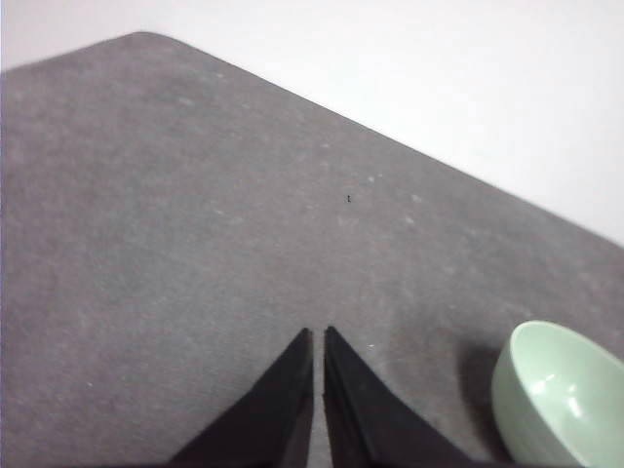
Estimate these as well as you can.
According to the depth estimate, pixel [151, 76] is 516 mm from the camera.
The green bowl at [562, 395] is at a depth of 332 mm.
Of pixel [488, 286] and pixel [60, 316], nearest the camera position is pixel [60, 316].
